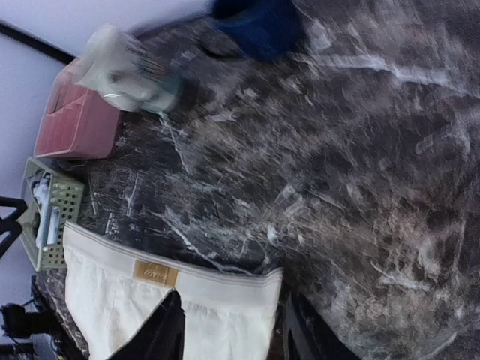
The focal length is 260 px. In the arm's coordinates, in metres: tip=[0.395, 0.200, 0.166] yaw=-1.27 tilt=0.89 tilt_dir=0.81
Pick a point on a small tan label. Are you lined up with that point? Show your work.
Small tan label: pixel (157, 273)
Spot straight below the gripper: (319, 277)
Offset right in the image ≈ -0.184 m
Offset up in the image ≈ 0.001 m
Image right, in the arm's axes = (cos(yaw), sin(yaw)) = (cos(-1.27), sin(-1.27)) = (0.296, -0.955)
Image up, in the arm's axes = (-sin(yaw), cos(yaw)) = (0.955, 0.296)
Move = offset right · image right + offset up · image up = -0.184 · (0.296, -0.955) + 0.001 · (0.955, 0.296) = (-0.054, 0.176) m
Target = tip + move = (0.395, 0.200) + (-0.054, 0.176) = (0.341, 0.376) m
Length of the move = √((-0.054)² + 0.176²) = 0.184 m
Lined up (within 0.02 m)? 0.184 ≥ 0.02, so no
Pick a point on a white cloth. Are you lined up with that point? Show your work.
White cloth: pixel (230, 309)
Spot straight below the gripper: (319, 277)
Offset right in the image ≈ -0.085 m
Offset up in the image ≈ -0.031 m
Image right, in the arm's axes = (cos(yaw), sin(yaw)) = (cos(-1.27), sin(-1.27)) = (0.296, -0.955)
Image up, in the arm's axes = (-sin(yaw), cos(yaw)) = (0.955, 0.296)
Move = offset right · image right + offset up · image up = -0.085 · (0.296, -0.955) + (-0.031) · (0.955, 0.296) = (-0.055, 0.072) m
Target = tip + move = (0.395, 0.200) + (-0.055, 0.072) = (0.340, 0.272) m
Length of the move = √((-0.055)² + 0.072²) = 0.091 m
Lined up (within 0.02 m)? 0.091 ≥ 0.02, so no
